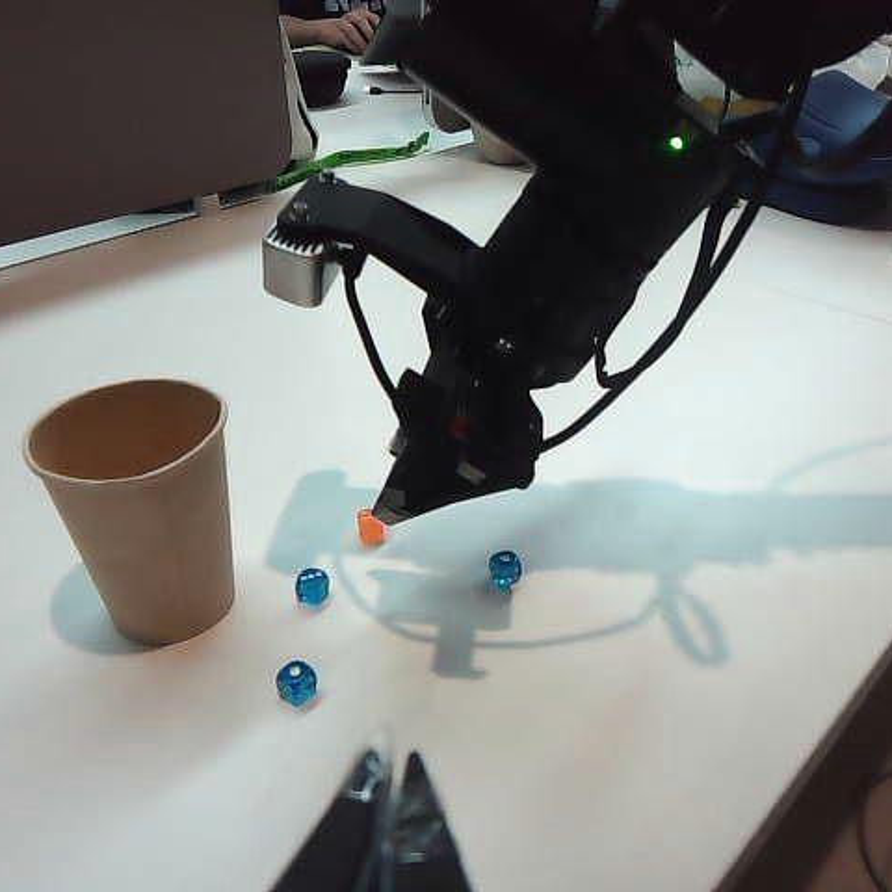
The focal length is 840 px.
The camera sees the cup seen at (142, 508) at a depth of 30.6 cm.
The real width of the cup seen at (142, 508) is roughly 6.4 cm.
